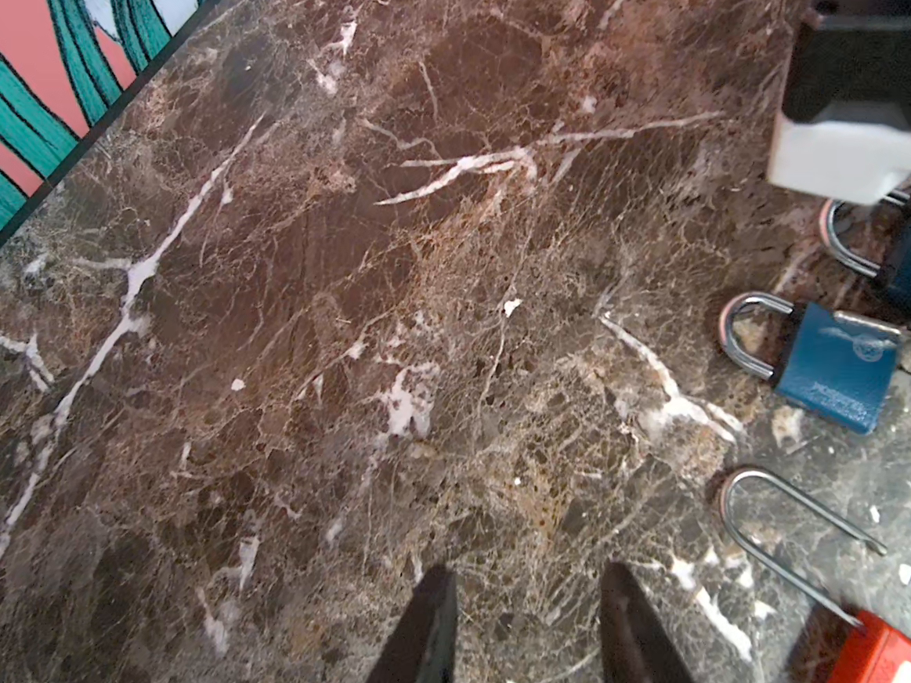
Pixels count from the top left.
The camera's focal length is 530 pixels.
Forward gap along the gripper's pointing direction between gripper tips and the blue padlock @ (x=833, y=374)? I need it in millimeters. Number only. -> 101
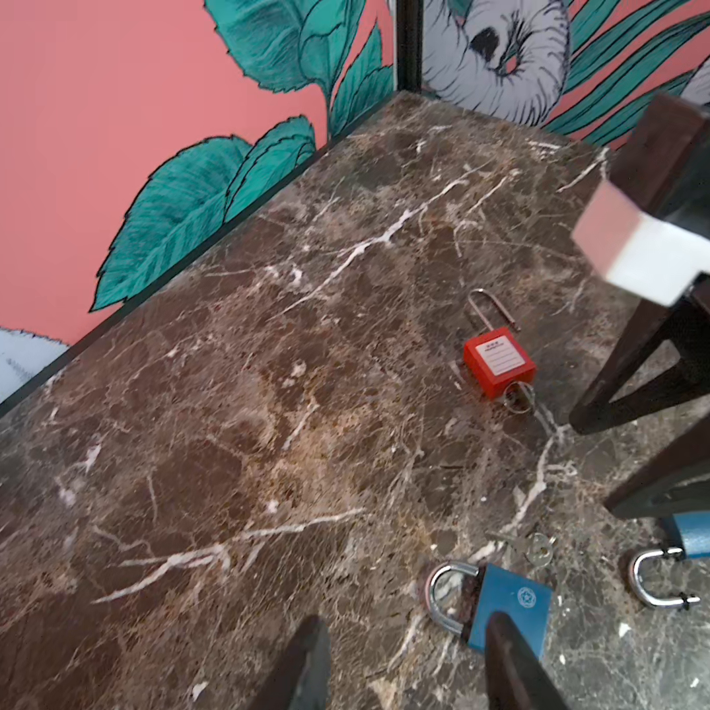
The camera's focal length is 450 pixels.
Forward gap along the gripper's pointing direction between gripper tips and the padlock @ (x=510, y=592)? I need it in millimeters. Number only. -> 116
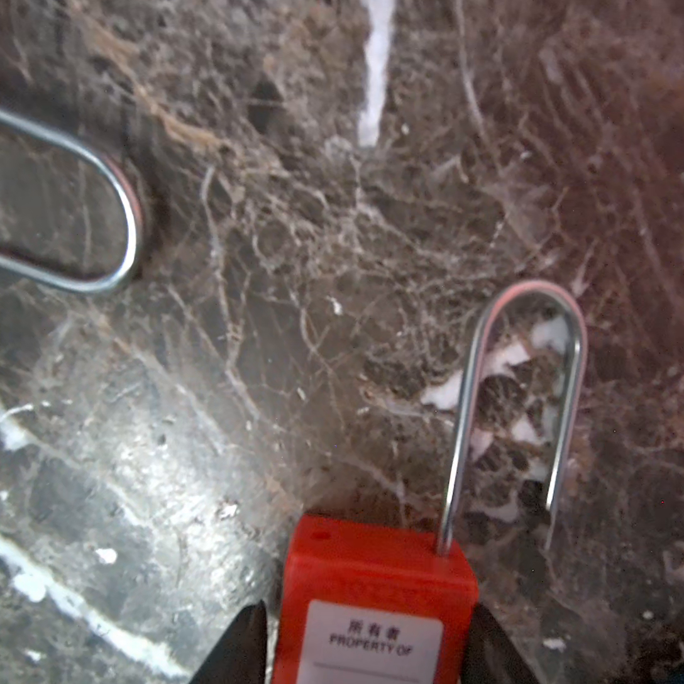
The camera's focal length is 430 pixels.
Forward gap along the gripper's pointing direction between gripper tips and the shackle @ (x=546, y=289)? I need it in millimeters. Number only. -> 31
